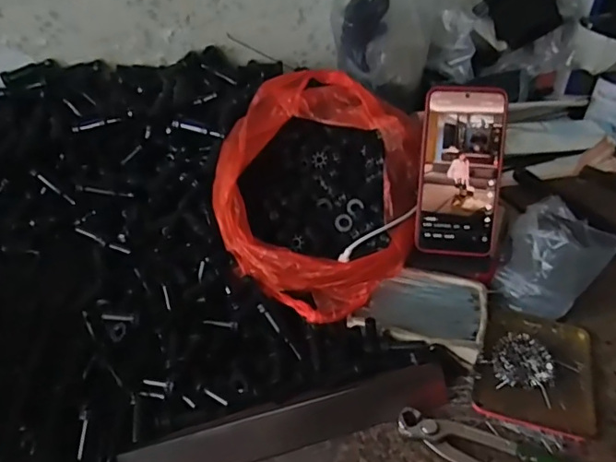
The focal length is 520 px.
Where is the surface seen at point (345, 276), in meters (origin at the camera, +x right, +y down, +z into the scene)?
(0.036, 0.043, 0.497)

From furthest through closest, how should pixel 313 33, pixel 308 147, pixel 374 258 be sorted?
pixel 313 33 → pixel 308 147 → pixel 374 258

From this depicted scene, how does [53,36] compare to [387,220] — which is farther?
[53,36]

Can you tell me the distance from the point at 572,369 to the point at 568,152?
14.16 inches

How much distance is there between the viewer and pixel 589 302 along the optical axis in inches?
20.73

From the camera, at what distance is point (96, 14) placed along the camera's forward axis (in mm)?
686

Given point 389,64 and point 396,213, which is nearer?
point 396,213

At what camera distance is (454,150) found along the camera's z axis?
0.51 metres

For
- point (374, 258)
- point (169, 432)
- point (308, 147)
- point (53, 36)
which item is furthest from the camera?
point (53, 36)

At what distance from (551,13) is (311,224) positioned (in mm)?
468

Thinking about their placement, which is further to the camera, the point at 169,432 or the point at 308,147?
the point at 308,147

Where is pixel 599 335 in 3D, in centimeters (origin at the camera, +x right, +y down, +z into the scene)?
(29.0, 10.3, 51.5)

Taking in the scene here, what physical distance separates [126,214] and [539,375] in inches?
18.19

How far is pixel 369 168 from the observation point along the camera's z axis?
57.3 centimetres

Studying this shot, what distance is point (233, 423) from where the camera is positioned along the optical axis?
44.1 cm

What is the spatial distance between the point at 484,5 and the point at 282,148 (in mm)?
424

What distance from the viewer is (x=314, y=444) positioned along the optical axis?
17.52 inches

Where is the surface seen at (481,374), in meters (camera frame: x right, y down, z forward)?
(0.162, 0.134, 0.482)

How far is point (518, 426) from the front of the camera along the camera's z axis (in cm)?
44.7

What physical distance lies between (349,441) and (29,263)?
14.64 inches

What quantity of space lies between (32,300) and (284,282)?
0.800ft

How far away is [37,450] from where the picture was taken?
40.7cm

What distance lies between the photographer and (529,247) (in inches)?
20.46
